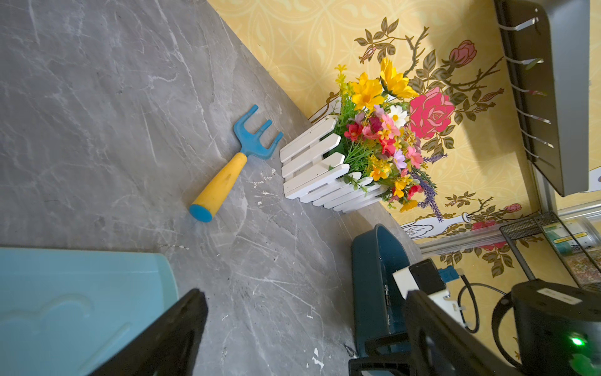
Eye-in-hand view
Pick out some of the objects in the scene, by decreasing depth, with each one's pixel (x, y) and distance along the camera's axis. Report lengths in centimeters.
- colorful artificial flower: [431, 112]; 51.2 cm
- dark blue plastic bin: [377, 254]; 37.8 cm
- colorful artificial flower: [398, 192]; 32.9 cm
- white picket fence planter: [308, 176]; 32.3 cm
- colorful artificial flower: [416, 159]; 31.6 cm
- colorful artificial flower: [398, 115]; 30.5 cm
- colorful artificial flower: [381, 169]; 29.9 cm
- colorful artificial flower: [399, 159]; 29.4 cm
- colorful artificial flower: [355, 130]; 28.4 cm
- colorful artificial flower: [396, 83]; 27.6 cm
- colorful artificial flower: [388, 149]; 25.3 cm
- colorful artificial flower: [367, 91]; 22.9 cm
- toy garden fork: [206, 205]; 21.4 cm

